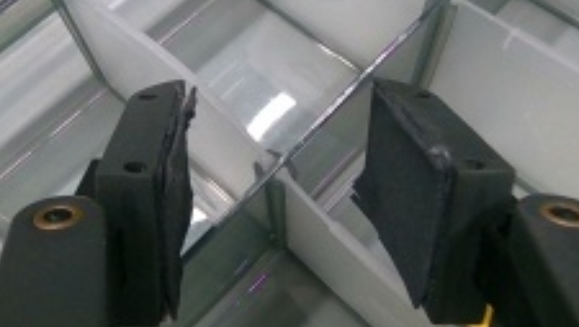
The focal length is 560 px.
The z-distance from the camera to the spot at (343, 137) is 10.7 centimeters.
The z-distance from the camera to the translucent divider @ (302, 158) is 9.8 centimeters.
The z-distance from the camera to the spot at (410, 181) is 7.5 centimeters.
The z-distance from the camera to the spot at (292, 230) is 10.8 centimeters.
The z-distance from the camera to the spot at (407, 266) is 7.9 centimeters.
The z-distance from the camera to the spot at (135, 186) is 6.4 centimeters.
